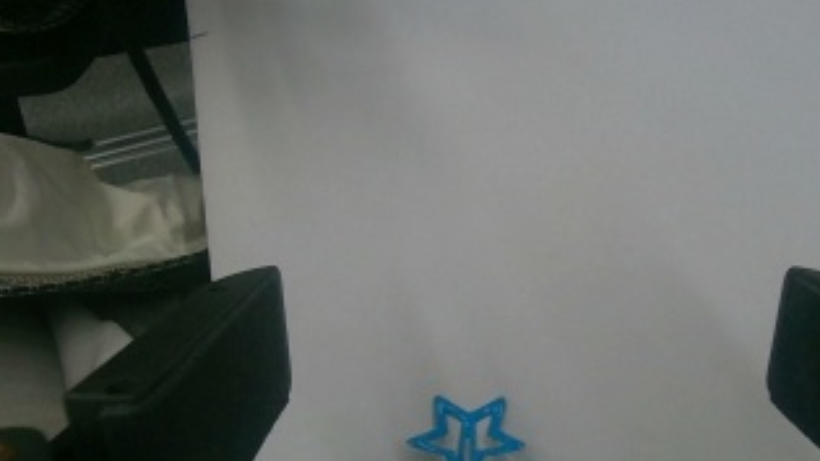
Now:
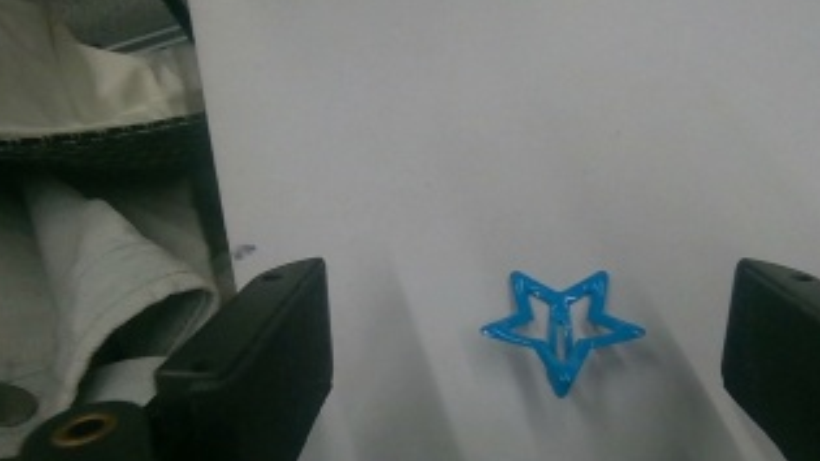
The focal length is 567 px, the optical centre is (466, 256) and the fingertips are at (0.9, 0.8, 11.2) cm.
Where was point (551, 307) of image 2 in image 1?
[462, 423]
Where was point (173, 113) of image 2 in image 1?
[175, 245]
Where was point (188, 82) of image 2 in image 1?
[188, 214]
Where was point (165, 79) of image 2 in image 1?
[170, 212]
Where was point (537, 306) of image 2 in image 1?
[452, 423]
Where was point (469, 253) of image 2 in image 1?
[404, 381]
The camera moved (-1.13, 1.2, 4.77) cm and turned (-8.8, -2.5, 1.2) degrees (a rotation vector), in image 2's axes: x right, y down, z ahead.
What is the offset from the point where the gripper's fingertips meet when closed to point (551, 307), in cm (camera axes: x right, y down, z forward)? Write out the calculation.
In image 1: (462, 423)
Lens distortion: small
Without the rotation = (462, 423) rotated by (8.8, 2.5, -1.2) degrees = (489, 332)
Disparity in x = 489 - 551 = -62 px
Pixels from centre = 489 - 466 = 23 px
Depth = (focal length × move right - pixels from centre × move ahead) / disparity = (567 × (-1.13) - 23 × 4.77) / (-62) = (-640.71 - 109.71) / (-62) = -750.42 / (-62) = 12.1 cm
Right of the camera = (x - centre x) × depth / focal length = (551 - 466) × 12.1 / 567 = 1.8 cm
Down from the camera = (y - centre y) × depth / focal length = (307 - 256) × 12.1 / 567 = 1.1 cm
Offset = (right, down, depth) - fingertips = (1.8, 1.1, 12.1) - (0.9, 0.8, 11.2) = (0.9, 0.3, 0.9) cm
Between the fingers? maybe
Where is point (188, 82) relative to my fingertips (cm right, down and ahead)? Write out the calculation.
In image 1: (188, 214)
Lens distortion: small
Without the rotation = (188, 214) rotated by (8.8, 2.5, -1.2) degrees = (211, 132)
Disparity in y = 132 - 82 = 50 px
Pixels from centre = 132 - 256 = -124 px
Depth = (focal length × move down - pixels from centre × move ahead) / disparity = (567 × 1.2 - (-124) × 4.77) / 50 = (680.4 - (-591.48)) / 50 = 1271.88 / 50 = 25.4 cm
Right of the camera ≈ -12.6 cm
Down from the camera ≈ -7.9 cm
Offset = (right, down, depth) - fingertips = (-12.6, -7.9, 25.4) - (0.9, 0.8, 11.2) = (-13.5, -8.7, 14.2) cm
Between the fingers? no
